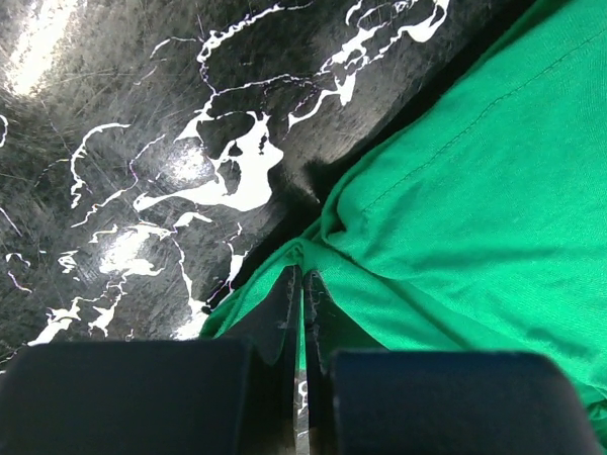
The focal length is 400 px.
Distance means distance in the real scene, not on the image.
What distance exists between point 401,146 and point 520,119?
4.7cm

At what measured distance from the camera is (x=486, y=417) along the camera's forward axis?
0.101ft

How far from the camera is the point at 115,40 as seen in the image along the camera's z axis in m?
0.107

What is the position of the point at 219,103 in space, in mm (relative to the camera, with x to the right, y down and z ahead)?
(-26, -38, 122)

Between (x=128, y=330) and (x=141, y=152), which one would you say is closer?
(x=141, y=152)

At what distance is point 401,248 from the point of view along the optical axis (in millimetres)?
169

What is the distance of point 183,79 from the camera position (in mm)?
116

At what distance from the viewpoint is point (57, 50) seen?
0.349 ft

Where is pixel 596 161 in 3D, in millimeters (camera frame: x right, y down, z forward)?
(126, -29, 166)

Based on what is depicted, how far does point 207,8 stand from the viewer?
105 mm

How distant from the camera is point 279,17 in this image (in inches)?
4.27

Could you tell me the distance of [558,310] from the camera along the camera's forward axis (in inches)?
9.39

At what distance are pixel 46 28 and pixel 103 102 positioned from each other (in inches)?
0.86

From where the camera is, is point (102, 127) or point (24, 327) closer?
point (102, 127)

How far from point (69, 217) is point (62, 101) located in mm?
45

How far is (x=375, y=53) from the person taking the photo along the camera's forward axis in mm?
118

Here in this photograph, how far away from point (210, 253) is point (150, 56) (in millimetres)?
79

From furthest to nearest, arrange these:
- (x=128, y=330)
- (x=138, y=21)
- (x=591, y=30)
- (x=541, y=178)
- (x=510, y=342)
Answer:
(x=510, y=342)
(x=128, y=330)
(x=541, y=178)
(x=591, y=30)
(x=138, y=21)

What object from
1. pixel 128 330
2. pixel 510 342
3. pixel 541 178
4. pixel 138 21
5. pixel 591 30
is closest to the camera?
pixel 138 21

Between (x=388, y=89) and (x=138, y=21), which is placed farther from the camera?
(x=388, y=89)

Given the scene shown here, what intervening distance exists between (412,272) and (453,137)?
6.6 cm

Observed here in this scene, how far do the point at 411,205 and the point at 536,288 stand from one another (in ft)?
0.389

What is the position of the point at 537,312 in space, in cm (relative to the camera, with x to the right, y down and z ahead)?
(14.2, 5.2, 23.5)
